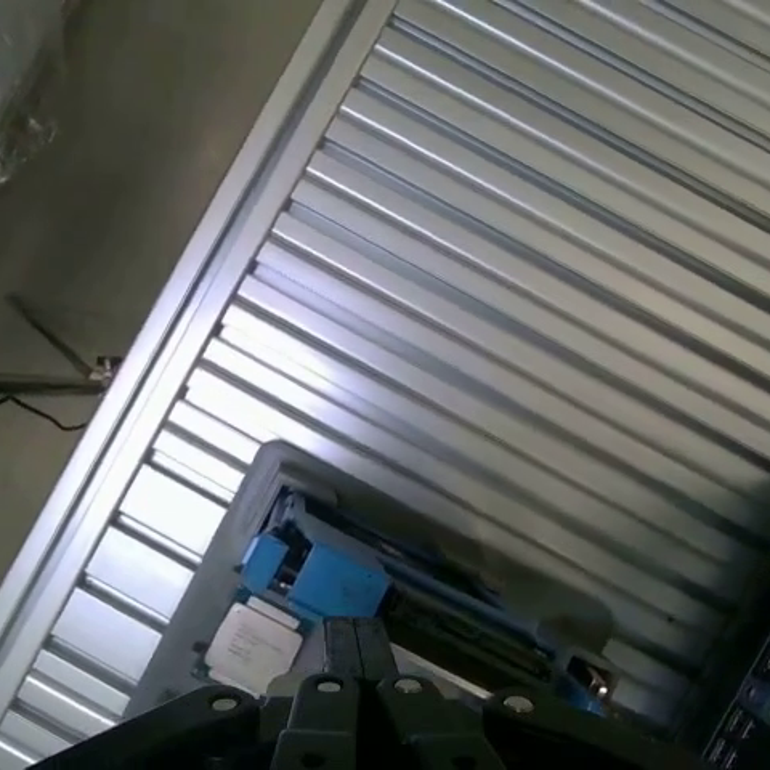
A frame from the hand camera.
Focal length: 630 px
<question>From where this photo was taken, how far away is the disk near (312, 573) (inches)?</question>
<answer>It's 7.4 in away.</answer>
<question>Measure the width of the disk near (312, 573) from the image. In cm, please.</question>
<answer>2.5 cm or so.</answer>
